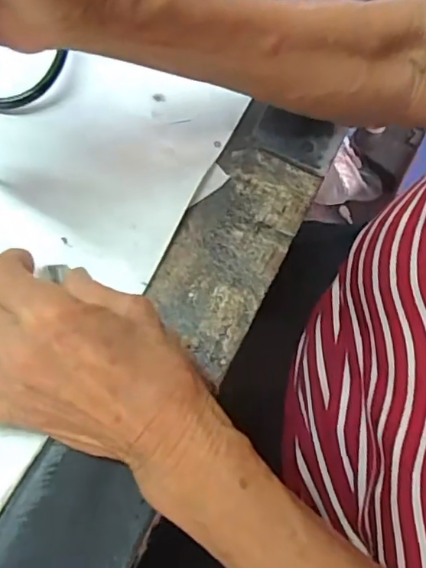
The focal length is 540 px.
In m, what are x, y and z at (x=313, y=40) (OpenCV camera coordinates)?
(0.049, -0.119, 0.265)

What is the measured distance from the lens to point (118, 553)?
22.5 cm

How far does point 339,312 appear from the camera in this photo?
30.6cm

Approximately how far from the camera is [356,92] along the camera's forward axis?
0.29m

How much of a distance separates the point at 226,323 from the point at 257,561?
0.11 metres

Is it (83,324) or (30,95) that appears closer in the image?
(83,324)

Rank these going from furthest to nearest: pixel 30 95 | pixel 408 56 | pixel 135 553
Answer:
pixel 30 95, pixel 408 56, pixel 135 553

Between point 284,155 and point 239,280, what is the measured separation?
85 millimetres

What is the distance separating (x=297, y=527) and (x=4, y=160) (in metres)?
0.24

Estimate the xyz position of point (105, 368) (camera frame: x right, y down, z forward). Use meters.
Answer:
(-0.041, 0.033, 0.205)

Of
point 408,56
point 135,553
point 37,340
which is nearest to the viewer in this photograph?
point 37,340

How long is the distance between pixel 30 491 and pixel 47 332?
79mm

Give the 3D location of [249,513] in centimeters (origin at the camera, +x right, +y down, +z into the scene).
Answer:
(1.4, 8.7, 20.6)

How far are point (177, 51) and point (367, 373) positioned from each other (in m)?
0.18

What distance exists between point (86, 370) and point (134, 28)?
14.6cm

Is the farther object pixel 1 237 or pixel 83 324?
pixel 1 237

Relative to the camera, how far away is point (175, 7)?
233 millimetres

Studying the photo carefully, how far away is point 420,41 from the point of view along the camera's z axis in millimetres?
278

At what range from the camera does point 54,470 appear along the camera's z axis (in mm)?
235

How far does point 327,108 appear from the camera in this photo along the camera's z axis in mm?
298

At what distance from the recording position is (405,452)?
0.23 m

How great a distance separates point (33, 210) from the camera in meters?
0.29

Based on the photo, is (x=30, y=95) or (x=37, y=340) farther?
(x=30, y=95)
